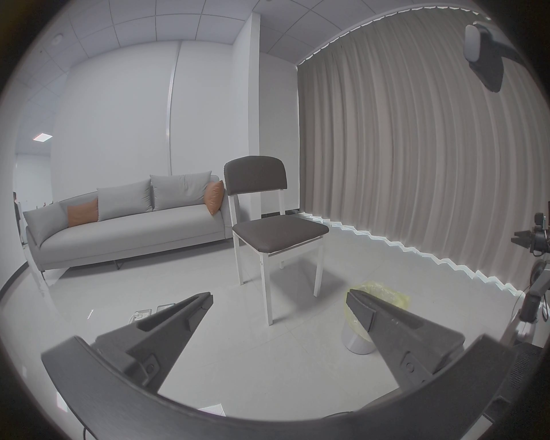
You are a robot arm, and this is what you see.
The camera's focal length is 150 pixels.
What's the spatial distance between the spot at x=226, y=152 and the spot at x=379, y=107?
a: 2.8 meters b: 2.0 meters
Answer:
b
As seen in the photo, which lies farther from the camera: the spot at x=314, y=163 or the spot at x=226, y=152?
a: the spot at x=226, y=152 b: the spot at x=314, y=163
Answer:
b
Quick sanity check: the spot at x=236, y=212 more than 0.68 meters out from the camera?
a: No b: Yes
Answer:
b
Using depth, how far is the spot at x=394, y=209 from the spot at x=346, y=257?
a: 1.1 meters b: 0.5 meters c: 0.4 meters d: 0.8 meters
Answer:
d
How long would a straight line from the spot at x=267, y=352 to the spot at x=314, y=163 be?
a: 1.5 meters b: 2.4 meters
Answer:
b
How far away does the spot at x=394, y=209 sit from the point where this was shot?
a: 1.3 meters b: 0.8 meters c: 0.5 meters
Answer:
a
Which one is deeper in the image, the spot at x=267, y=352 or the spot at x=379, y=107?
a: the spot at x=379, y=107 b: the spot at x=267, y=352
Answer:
a
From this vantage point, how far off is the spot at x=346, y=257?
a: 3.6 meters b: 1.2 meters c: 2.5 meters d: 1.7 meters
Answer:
b
